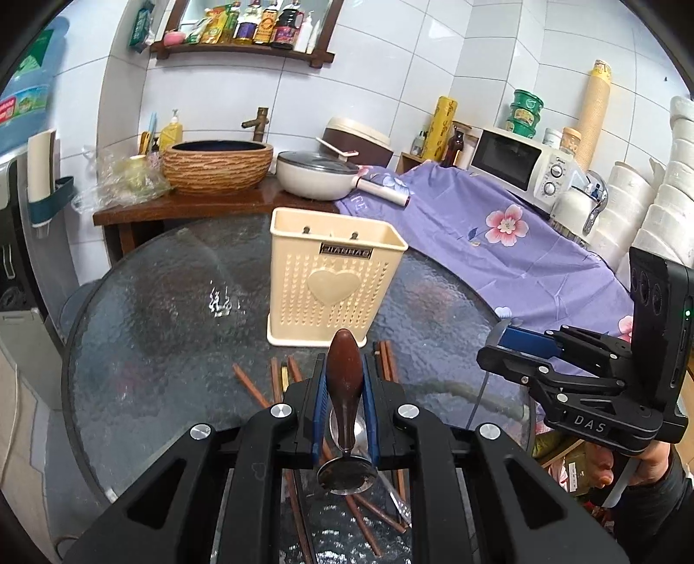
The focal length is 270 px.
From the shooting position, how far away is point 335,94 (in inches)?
37.52

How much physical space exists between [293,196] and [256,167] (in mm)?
166

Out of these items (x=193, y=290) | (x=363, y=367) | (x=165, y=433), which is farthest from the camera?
(x=193, y=290)

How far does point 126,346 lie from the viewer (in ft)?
0.823

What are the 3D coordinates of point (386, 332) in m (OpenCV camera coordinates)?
(0.060, 0.062, 0.399)

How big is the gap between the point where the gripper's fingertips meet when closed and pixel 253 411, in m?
0.176

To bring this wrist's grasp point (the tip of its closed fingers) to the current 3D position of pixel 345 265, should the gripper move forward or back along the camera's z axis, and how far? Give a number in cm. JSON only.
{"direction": "forward", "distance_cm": 14.3}

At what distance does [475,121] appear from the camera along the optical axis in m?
0.993

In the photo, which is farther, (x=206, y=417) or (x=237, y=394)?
(x=237, y=394)

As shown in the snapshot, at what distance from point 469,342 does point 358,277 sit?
266 millimetres

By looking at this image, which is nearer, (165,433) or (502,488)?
(502,488)

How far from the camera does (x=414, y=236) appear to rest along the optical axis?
2.685 feet

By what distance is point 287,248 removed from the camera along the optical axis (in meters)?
0.249

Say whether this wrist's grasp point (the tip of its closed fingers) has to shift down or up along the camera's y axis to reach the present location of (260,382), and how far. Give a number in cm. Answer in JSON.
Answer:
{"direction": "down", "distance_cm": 6.8}

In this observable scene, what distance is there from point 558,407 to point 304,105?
49.25 inches

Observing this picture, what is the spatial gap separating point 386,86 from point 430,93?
0.272 meters

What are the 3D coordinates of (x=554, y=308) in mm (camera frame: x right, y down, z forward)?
(568, 44, 561)

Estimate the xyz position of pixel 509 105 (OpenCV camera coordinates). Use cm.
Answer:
(75.3, -86.1, 82.4)

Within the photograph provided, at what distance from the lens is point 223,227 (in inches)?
22.17

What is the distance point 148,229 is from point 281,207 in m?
0.462

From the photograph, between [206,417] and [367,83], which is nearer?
[206,417]

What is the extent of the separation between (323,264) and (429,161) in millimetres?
1071

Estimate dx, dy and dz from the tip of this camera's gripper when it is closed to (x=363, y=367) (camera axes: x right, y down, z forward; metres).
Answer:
(0.007, -0.004, -0.024)

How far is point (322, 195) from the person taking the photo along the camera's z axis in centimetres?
80.2

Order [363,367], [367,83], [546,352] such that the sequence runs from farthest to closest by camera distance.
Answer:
[367,83] > [546,352] > [363,367]

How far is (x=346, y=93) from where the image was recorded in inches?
37.94

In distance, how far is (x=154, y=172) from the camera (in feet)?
2.003
